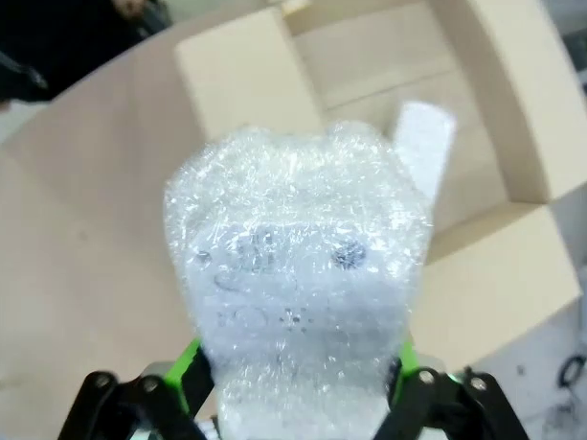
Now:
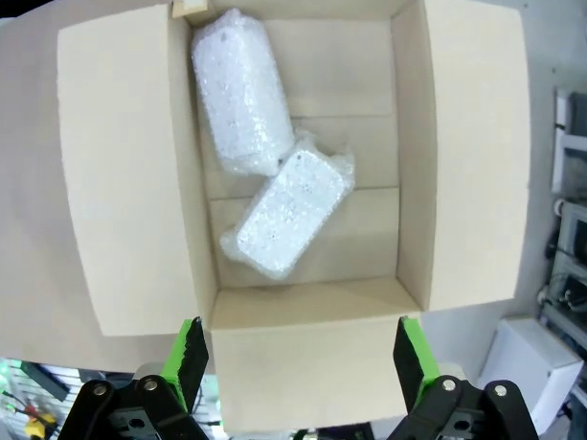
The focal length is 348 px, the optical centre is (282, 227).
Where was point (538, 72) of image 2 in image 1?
hidden
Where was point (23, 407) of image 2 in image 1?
out of view
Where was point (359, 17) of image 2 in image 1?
[404, 2]
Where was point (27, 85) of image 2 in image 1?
[125, 126]
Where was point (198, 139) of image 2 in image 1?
hidden
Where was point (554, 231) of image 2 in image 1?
out of view
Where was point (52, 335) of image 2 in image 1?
hidden
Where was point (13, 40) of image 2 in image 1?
[97, 90]
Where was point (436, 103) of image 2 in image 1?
[491, 36]
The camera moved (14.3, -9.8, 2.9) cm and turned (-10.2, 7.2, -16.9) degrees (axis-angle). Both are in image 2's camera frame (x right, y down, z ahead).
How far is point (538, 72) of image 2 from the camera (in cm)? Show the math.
Match in image 1: hidden, so can't triangulate
Depth ≈ 123.2 cm
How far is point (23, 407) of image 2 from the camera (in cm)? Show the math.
Match in image 1: out of view, so can't triangulate
Depth ≈ 69.0 cm
